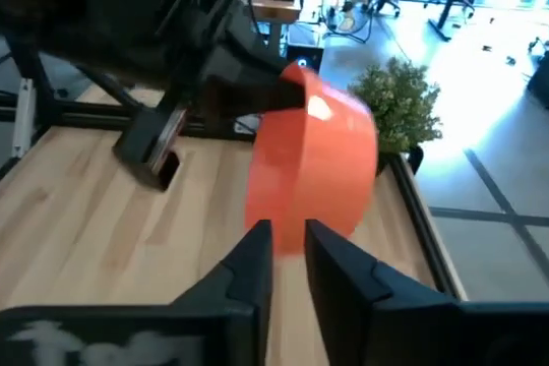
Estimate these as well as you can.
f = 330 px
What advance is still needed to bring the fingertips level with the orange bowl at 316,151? 0.08 m.
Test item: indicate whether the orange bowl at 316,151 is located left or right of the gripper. Right.
